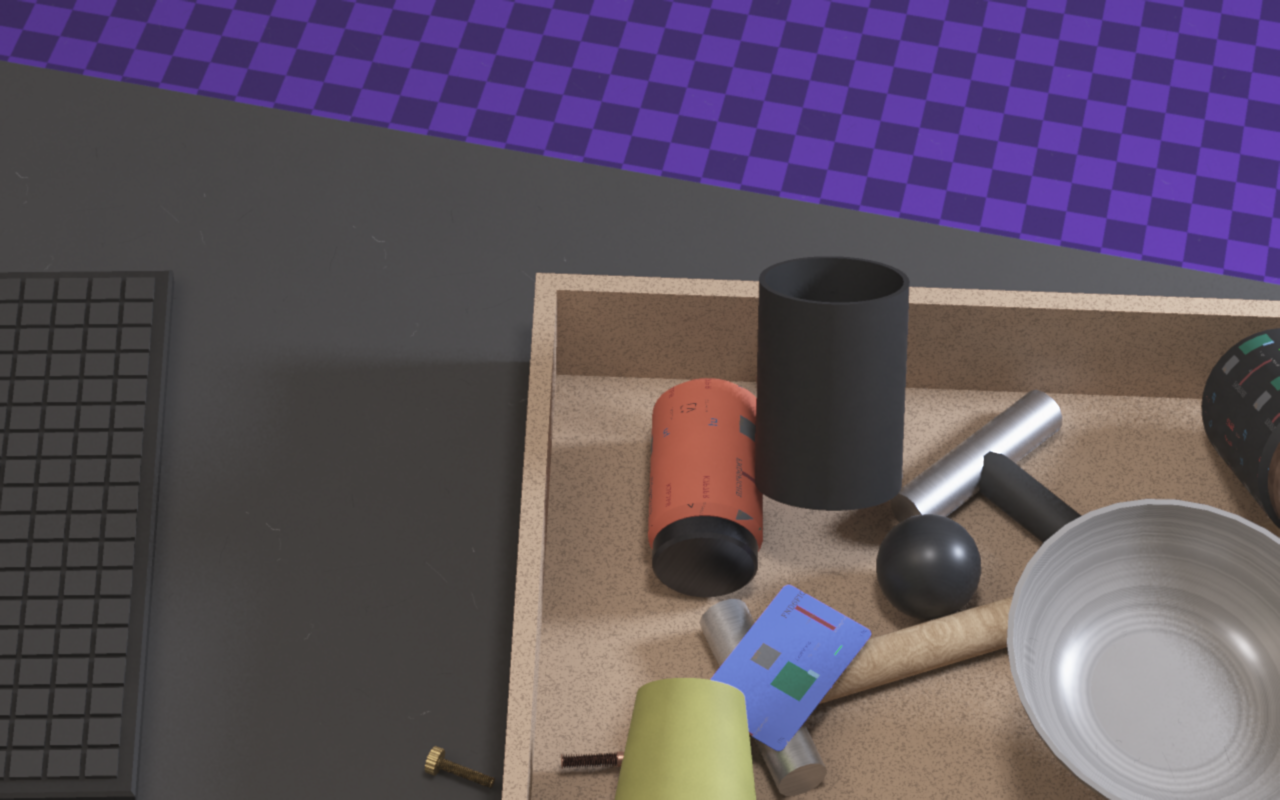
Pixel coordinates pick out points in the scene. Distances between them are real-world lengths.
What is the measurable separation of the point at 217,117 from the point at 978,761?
629mm

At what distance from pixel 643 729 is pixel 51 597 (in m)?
0.339

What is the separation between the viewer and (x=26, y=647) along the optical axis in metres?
1.753

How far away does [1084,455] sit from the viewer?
6.139 feet

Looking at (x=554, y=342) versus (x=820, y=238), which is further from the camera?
(x=820, y=238)

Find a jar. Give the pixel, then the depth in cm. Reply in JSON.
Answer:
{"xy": [704, 488], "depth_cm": 177.1}

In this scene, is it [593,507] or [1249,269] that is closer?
[593,507]

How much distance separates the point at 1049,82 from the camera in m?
2.988

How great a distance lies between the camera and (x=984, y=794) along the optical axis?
1.725 meters

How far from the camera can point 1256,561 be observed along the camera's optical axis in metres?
1.715

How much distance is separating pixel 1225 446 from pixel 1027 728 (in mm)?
190

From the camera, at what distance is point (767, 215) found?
1986 millimetres

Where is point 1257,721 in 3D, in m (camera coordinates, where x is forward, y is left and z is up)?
(1.697, -0.312, -0.162)

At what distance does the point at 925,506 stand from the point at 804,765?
0.603 ft

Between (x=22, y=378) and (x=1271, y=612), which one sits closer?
(x=1271, y=612)

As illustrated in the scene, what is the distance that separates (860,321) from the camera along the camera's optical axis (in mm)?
1716

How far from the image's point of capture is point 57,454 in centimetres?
183.5

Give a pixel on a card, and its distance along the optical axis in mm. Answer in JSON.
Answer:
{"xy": [790, 663], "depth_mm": 1738}

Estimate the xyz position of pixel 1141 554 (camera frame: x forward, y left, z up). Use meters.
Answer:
(1.719, -0.256, -0.079)
